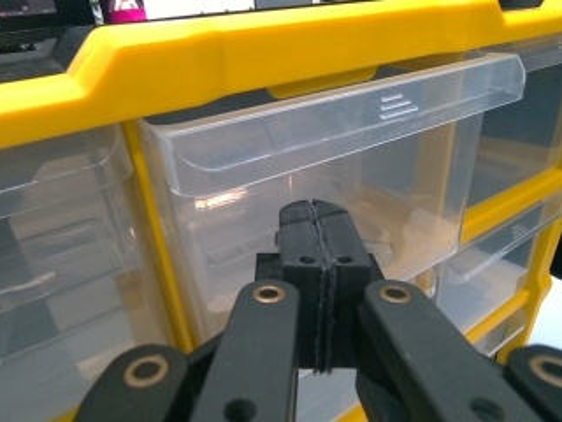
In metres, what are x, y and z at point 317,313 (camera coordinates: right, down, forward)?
(0.008, 0.022, 0.083)

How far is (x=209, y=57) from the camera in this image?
0.279 ft

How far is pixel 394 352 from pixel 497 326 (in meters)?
0.251

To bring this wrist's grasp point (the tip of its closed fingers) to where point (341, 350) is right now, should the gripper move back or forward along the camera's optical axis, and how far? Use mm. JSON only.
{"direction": "back", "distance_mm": 28}

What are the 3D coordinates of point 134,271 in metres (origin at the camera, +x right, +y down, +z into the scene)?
(-0.041, 0.017, 0.105)

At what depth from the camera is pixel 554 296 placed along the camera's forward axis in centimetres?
43.4

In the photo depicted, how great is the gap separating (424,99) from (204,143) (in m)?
0.075

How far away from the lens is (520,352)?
6.0 cm

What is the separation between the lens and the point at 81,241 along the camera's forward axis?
0.097 m

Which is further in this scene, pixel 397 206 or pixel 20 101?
pixel 397 206

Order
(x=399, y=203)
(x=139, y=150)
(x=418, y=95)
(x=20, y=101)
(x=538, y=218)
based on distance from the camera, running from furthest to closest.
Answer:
(x=538, y=218), (x=399, y=203), (x=418, y=95), (x=139, y=150), (x=20, y=101)

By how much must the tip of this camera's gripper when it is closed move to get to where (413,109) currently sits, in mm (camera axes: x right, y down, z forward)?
(36, -40, 9)

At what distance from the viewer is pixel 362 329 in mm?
78

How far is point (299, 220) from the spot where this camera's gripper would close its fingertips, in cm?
1.2

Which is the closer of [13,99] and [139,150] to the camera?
[13,99]

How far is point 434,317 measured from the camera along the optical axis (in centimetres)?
6.8

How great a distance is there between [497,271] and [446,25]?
179 mm

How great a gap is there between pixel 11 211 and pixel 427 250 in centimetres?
16.0

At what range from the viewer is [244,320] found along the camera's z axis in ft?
0.215

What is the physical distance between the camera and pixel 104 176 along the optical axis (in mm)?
81

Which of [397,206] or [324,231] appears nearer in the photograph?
[324,231]

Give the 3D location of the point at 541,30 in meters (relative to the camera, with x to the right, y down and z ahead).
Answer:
(0.102, -0.070, 0.151)

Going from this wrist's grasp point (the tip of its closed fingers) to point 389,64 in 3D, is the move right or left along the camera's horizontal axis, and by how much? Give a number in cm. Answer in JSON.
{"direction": "right", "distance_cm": 3.0}

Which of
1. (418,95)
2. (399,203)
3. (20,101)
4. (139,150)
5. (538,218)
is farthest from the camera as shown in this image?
(538,218)

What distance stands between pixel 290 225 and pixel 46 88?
0.061 metres

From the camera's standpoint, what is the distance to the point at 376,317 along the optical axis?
0.069m

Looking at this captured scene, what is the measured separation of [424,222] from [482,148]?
0.169ft
